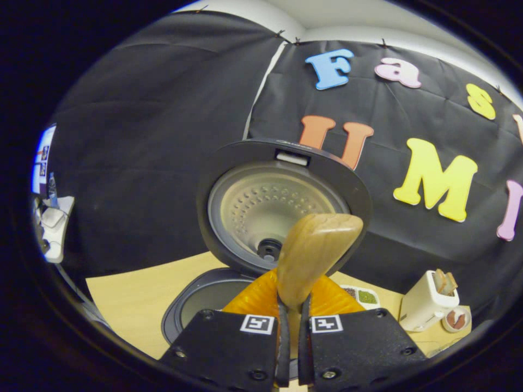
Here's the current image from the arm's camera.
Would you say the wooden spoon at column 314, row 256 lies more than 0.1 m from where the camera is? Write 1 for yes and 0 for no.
0
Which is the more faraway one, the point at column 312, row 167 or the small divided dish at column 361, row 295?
the small divided dish at column 361, row 295
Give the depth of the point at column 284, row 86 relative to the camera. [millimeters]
754 mm
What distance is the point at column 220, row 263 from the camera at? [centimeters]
51.8 cm
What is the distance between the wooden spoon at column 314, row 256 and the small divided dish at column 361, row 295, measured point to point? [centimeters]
55.7 cm
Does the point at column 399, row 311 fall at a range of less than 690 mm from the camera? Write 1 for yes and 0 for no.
1
